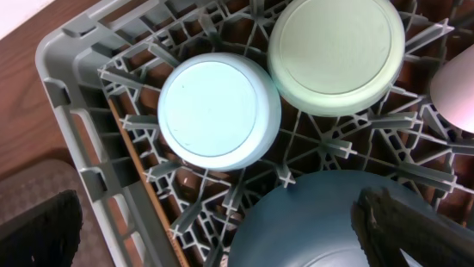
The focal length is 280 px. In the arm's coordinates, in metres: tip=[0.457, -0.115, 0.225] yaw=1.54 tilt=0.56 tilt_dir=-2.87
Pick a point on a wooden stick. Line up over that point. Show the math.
Wooden stick: pixel (130, 145)
Going straight down, the gripper lands at: (246, 168)
Gap right in the image ≈ -0.140 m
Gap up in the image ≈ 0.019 m
Image right, in the arm's axes = (cos(yaw), sin(yaw)) = (cos(1.54), sin(1.54)) = (0.031, 1.000)
Image up, in the arm's axes = (-sin(yaw), cos(yaw)) = (-1.000, 0.031)
Move = gap right × image right + gap up × image up = -0.140 × (0.031, 1.000) + 0.019 × (-1.000, 0.031) = (-0.023, -0.139) m
New position = tip + move = (0.457, -0.115) + (-0.023, -0.139) = (0.434, -0.254) m
Distance to move = √((-0.023)² + (-0.139)²) = 0.141 m
Lined up to begin with (within 0.02 m)? 0.141 ≥ 0.02, so no
